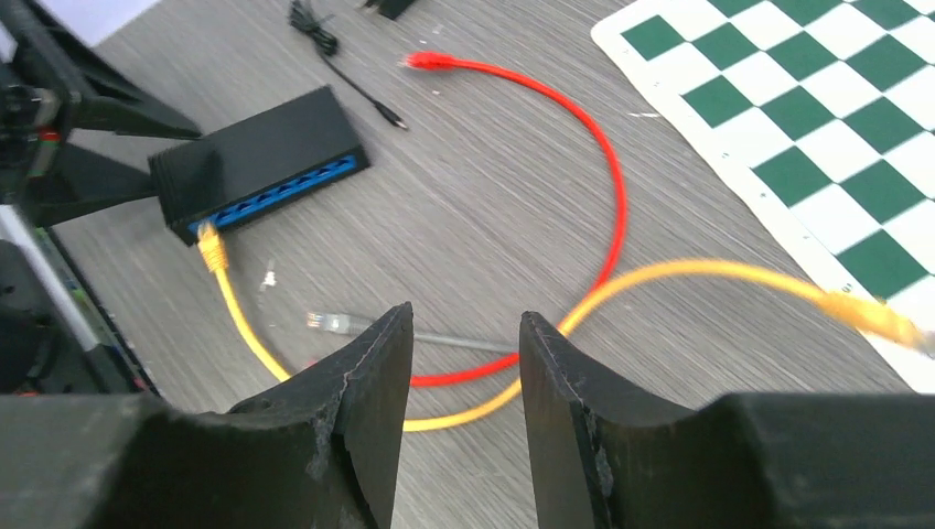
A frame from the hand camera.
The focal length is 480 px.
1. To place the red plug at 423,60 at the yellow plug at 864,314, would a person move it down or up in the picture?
Down
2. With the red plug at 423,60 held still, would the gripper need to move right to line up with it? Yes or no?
No
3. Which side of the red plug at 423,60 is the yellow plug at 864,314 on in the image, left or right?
Right
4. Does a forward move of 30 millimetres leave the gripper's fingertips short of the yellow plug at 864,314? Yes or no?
Yes
